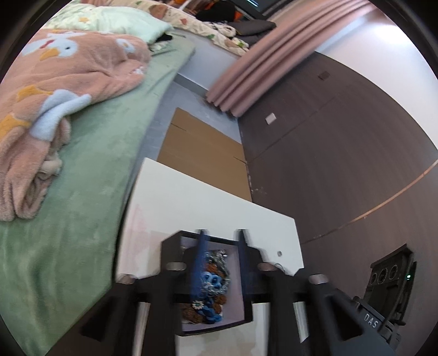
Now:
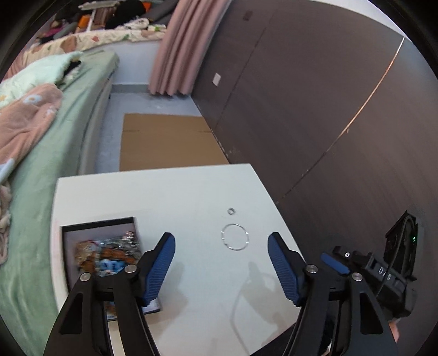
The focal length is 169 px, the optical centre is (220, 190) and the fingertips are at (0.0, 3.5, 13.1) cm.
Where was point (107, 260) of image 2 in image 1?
[209, 273]
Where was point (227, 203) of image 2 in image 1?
[274, 245]
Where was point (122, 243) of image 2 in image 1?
[217, 258]
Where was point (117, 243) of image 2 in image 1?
[212, 258]
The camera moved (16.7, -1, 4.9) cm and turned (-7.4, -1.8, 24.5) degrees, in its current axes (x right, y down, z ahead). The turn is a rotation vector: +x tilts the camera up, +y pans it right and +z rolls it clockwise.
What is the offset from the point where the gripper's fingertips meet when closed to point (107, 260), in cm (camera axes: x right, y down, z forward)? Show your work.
Match in image 1: (209, 273)
Lens distortion: too large to triangulate
Depth by eye ~ 15.6 cm
Right of the camera ~ -13.5 cm
Down from the camera ~ 8.4 cm
From the fingertips = (right, down, depth) - fingertips = (-13.5, 8.4, 15.6) - (0.0, 3.5, 13.1) = (-13.5, 4.9, 2.5) cm
Between the fingers? no
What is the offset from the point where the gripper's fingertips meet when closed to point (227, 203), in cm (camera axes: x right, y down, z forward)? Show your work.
Match in image 1: (274, 245)
Lens distortion: too large to triangulate
Depth by eye ~ 32.2 cm
Right of the camera = (x - centre x) * depth / focal length = (227 - 220) * 32.2 / 169 = 1.3 cm
Down from the camera = (y - centre y) * depth / focal length = (203 - 190) * 32.2 / 169 = 2.5 cm
From the fingertips = (right, down, depth) - fingertips = (1.3, 2.5, 32.2) - (0.0, 3.5, 13.1) = (1.3, -1.0, 19.1) cm
Between the fingers? no
